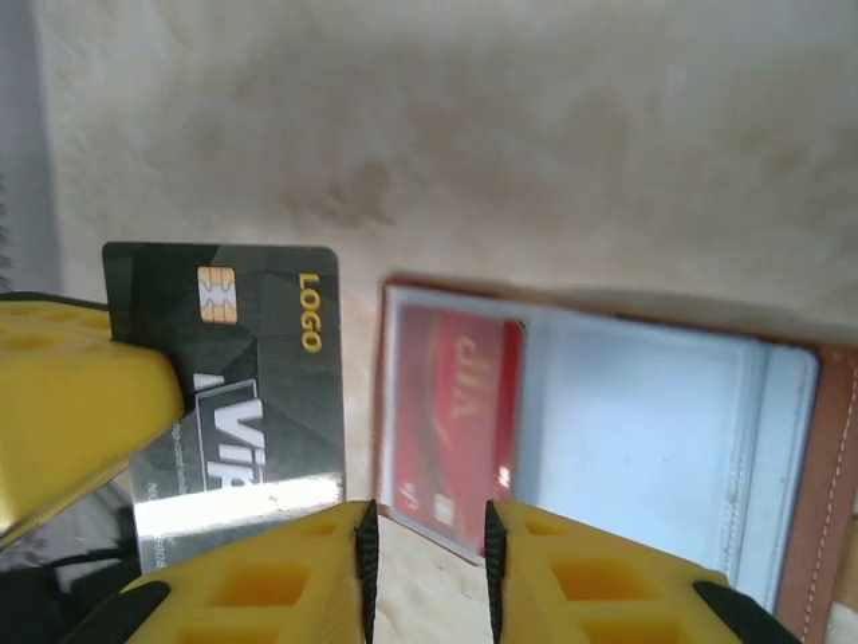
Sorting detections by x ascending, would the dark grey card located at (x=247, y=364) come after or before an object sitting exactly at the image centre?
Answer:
before
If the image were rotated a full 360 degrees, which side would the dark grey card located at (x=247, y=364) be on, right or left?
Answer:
left
